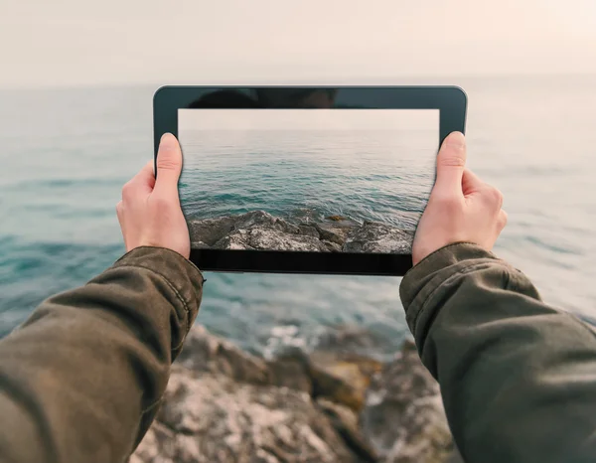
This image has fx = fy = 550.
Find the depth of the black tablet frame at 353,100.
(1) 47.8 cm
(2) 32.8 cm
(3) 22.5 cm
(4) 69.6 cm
1
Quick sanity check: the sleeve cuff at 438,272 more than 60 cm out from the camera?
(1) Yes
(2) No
2
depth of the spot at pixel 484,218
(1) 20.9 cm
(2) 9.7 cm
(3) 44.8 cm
3
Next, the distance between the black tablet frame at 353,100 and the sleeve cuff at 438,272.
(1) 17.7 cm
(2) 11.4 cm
1
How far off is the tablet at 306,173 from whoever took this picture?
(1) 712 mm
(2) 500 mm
2
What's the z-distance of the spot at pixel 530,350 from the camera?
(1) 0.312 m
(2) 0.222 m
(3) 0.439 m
1
